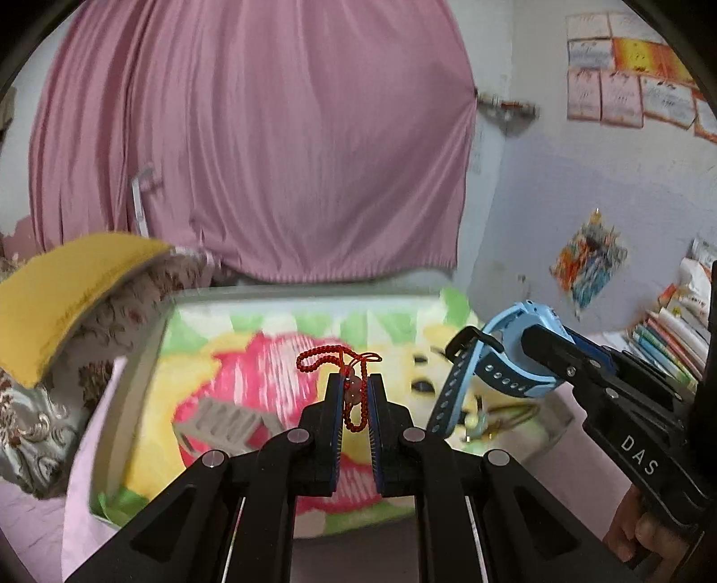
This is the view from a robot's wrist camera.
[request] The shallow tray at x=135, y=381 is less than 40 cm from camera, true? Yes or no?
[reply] yes
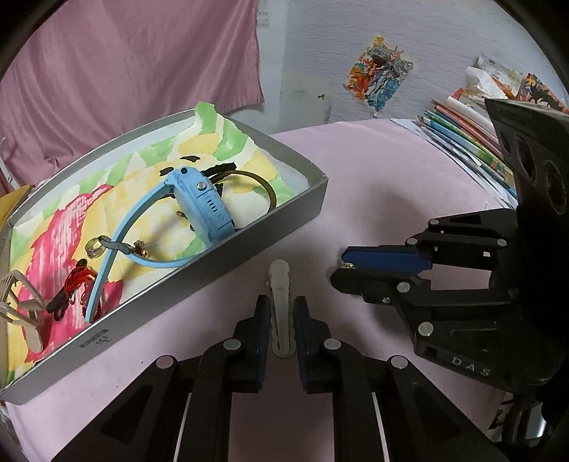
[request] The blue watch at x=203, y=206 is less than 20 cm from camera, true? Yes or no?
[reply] yes
